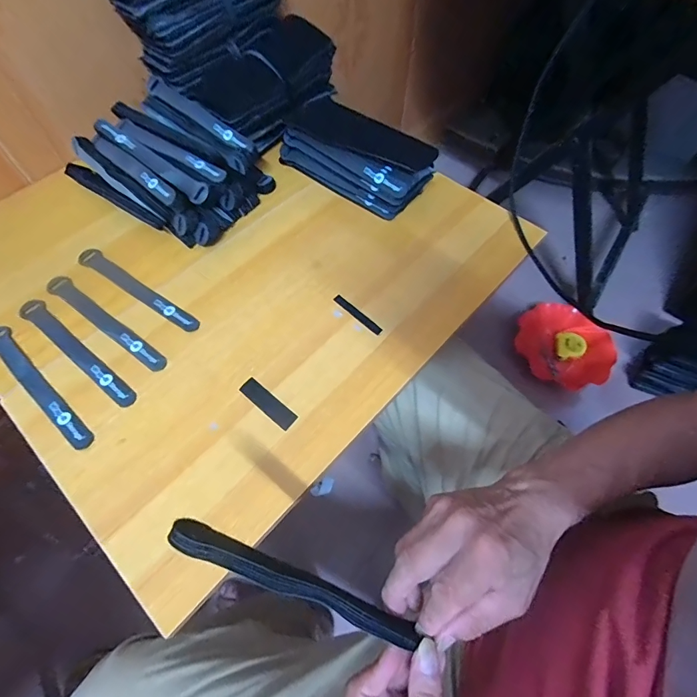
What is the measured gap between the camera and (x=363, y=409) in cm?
41.8

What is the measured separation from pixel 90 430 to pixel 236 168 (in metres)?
0.363

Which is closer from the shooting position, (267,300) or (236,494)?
(236,494)

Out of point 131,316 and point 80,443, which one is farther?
point 131,316

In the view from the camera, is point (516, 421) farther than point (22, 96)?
No

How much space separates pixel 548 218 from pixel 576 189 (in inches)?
16.46

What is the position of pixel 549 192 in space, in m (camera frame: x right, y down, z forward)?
(0.622, -0.482, 1.249)

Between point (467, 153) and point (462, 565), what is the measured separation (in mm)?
1464

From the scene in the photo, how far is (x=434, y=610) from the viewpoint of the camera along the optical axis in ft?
0.877

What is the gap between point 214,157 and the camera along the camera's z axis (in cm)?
52.1

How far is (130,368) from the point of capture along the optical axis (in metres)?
0.439

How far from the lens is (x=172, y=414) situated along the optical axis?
1.373 feet

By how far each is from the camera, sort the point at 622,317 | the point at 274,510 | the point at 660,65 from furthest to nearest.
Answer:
the point at 622,317 > the point at 660,65 > the point at 274,510

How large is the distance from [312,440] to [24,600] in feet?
2.703

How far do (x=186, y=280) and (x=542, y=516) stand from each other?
1.480 feet

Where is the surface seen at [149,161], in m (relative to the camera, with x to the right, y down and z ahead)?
(-0.253, -0.238, 0.512)

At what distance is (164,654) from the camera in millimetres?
350

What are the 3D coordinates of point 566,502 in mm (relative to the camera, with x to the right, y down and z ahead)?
(168, 119, 311)

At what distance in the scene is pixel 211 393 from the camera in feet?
1.402

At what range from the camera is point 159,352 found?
45.0cm

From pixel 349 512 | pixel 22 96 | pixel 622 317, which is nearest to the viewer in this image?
pixel 22 96

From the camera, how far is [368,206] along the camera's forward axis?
551mm

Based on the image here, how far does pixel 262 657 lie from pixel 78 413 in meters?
0.299
